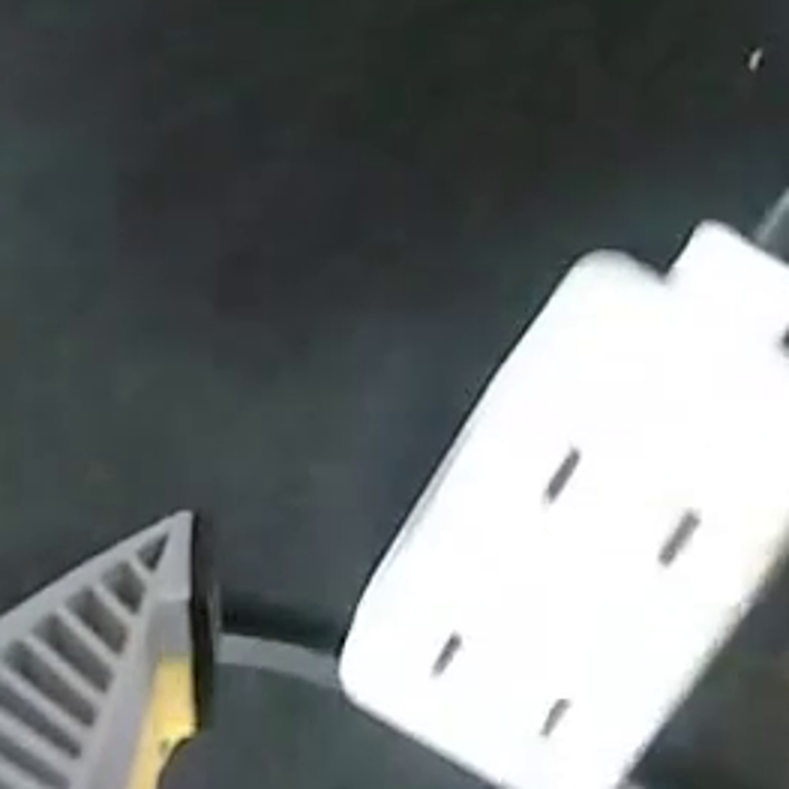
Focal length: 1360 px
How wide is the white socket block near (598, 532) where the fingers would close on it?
around 3.1 cm
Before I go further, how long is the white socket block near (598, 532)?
around 5.7 cm
